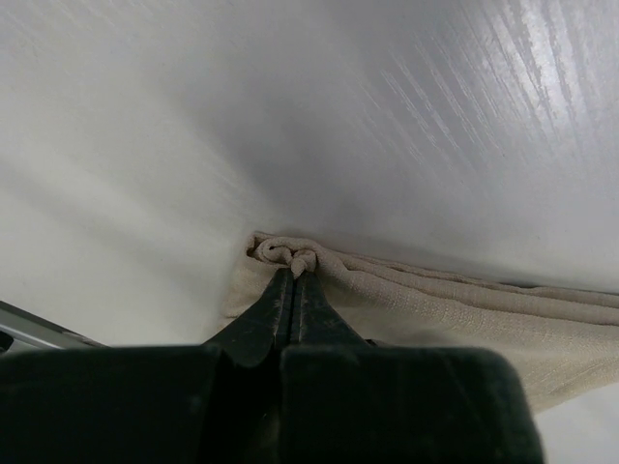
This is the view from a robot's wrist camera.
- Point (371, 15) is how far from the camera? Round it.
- 9 cm
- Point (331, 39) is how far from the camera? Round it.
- 9 cm
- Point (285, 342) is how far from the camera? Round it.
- 8 cm
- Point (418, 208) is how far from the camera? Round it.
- 13 cm
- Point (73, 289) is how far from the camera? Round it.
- 20 cm
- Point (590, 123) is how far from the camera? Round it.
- 10 cm
